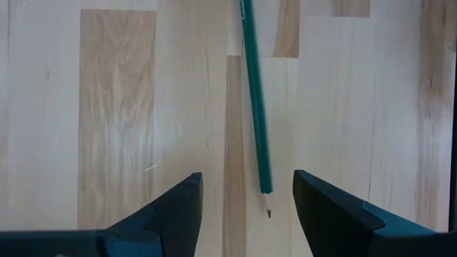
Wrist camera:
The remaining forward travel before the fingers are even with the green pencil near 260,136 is 4.5 centimetres.
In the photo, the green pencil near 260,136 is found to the right of the gripper.
